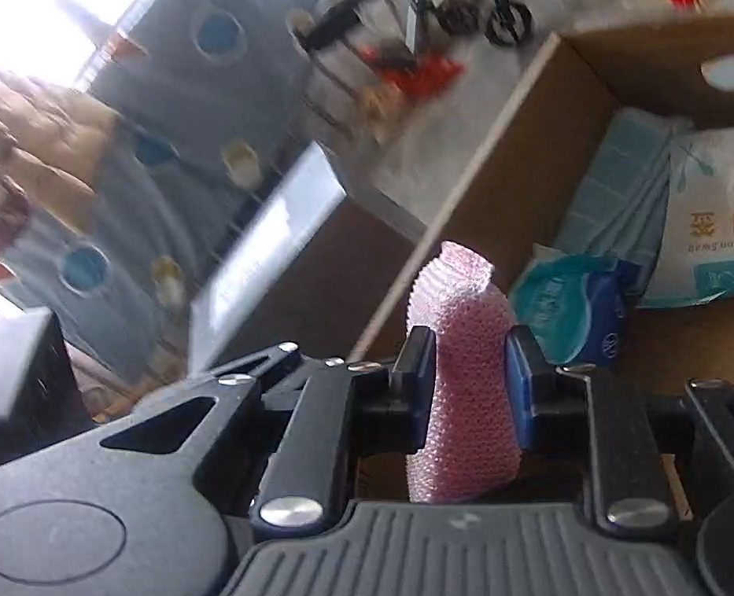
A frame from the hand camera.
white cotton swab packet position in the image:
(725, 226)
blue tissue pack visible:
yes
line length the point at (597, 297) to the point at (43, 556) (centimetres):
36.4
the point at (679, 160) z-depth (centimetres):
37.1
